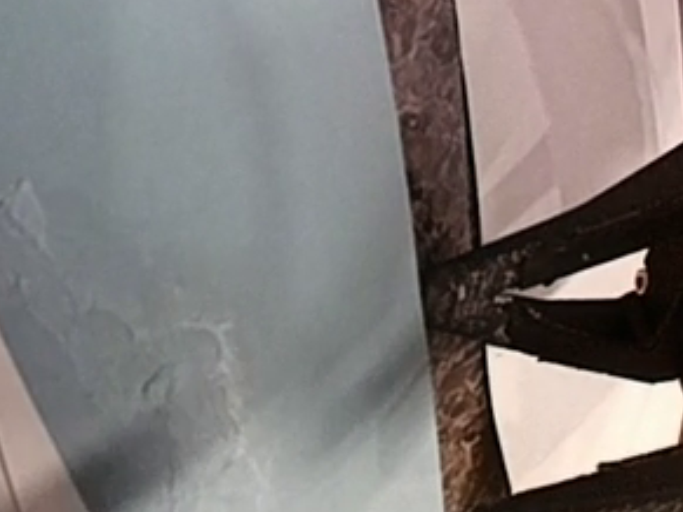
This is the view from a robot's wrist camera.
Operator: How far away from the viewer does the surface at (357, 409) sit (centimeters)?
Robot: Its depth is about 15.1 centimeters.
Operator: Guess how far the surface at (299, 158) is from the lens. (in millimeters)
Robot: Maybe 130 millimeters.
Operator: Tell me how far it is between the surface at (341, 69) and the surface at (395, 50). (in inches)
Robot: About 0.7 inches.
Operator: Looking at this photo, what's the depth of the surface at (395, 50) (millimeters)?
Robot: About 149 millimeters from the camera.
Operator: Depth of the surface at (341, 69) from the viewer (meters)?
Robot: The depth is 0.135 meters.
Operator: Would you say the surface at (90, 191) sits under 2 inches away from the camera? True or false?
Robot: false
